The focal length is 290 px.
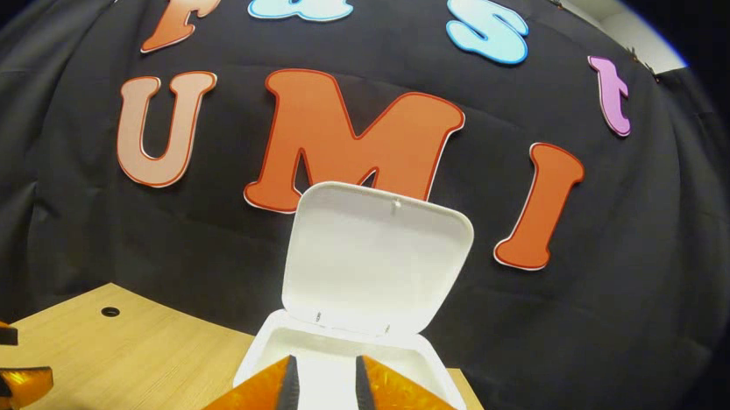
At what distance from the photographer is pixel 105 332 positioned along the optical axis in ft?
1.212

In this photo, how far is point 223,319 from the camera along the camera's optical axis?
0.544 m

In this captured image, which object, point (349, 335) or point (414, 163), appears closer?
point (349, 335)

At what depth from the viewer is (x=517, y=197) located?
0.462 m

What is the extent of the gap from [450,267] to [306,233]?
16.0cm

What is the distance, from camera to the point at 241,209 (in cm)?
48.9

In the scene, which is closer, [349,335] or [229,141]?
[349,335]

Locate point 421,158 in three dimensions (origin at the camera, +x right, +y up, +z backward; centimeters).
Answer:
(9.6, 8.9, -45.8)

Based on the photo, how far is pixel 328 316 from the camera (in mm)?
298

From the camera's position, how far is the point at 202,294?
1.752 ft

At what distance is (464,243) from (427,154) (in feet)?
0.738

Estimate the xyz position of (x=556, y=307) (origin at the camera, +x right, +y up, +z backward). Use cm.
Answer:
(44.9, -23.5, -48.6)

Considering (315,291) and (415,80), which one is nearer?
(315,291)

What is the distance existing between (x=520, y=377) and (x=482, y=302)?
324 mm

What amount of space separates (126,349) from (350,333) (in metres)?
0.525

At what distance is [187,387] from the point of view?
1.111ft

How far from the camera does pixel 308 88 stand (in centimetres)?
44.3
